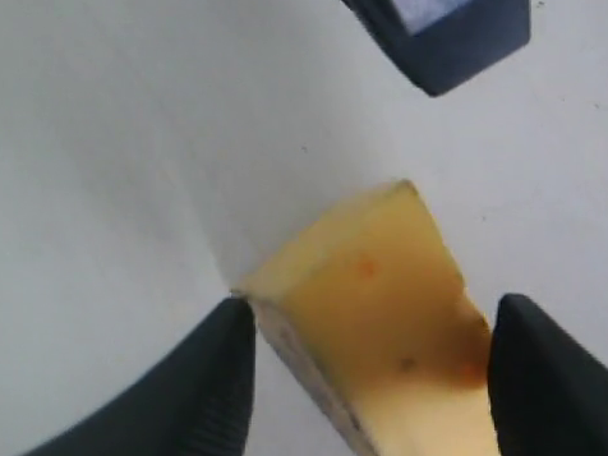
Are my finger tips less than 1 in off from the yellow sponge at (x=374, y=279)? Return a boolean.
true
